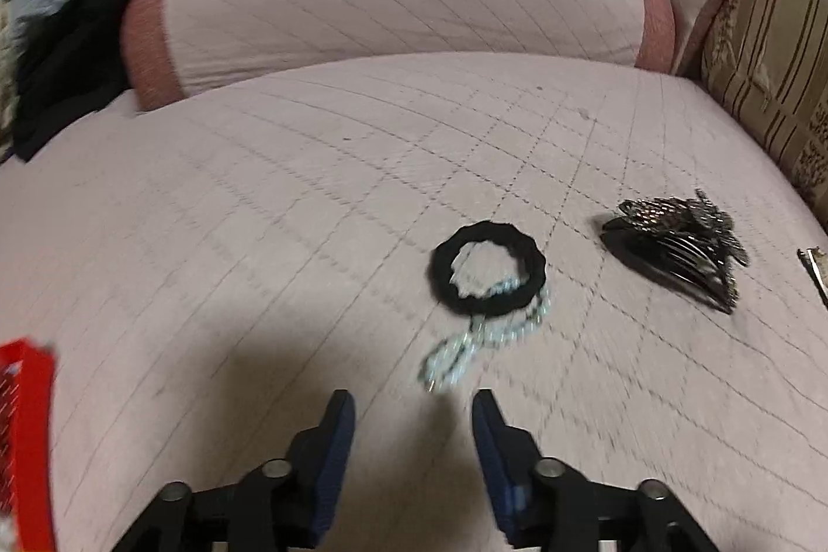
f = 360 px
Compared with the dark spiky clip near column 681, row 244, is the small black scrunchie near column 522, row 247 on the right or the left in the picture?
left
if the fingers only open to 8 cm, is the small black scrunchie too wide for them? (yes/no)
no
